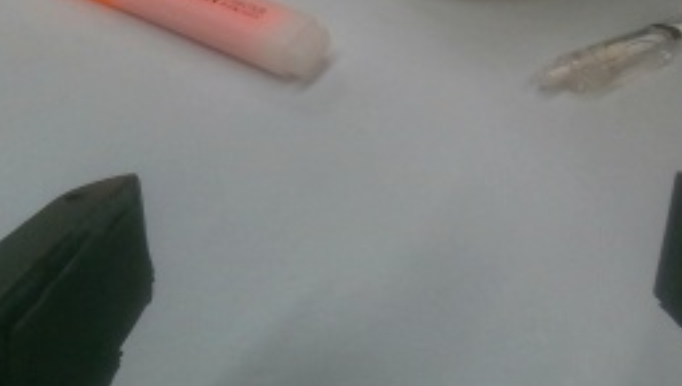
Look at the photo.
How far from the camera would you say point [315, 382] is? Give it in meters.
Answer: roughly 0.136 m
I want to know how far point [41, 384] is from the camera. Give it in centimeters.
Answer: roughly 6.3 cm
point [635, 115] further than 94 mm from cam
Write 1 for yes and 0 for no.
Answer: 1
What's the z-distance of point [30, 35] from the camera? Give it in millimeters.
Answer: roughly 201 mm
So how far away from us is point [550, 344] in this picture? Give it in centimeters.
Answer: roughly 14.5 cm
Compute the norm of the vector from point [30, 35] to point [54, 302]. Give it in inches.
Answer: roughly 6.7 in
